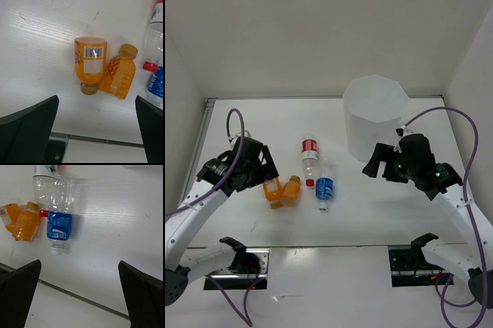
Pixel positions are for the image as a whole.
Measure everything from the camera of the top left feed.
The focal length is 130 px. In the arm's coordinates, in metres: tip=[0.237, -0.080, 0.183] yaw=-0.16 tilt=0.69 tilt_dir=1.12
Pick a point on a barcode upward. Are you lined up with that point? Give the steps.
Barcode upward: at (91, 64)
Where the gripper would land if lowered straight down: (85, 77)
Gap right in the picture ≈ 0.011 m
Gap up in the picture ≈ 0.026 m
Picture right, in the arm's axes = (cos(yaw), sin(yaw)) = (cos(-0.16), sin(-0.16)) = (0.987, -0.159)
Picture up, in the arm's axes = (-sin(yaw), cos(yaw)) = (0.159, 0.987)
Move = gap right × picture right + gap up × picture up = 0.011 × (0.987, -0.159) + 0.026 × (0.159, 0.987) = (0.015, 0.024) m
New position = tip + move = (0.237, -0.080) + (0.015, 0.024) = (0.252, -0.056) m
Length of the move = √(0.015² + 0.024²) = 0.028 m
Lined up (within 0.02 m)? 0.028 ≥ 0.02, so no
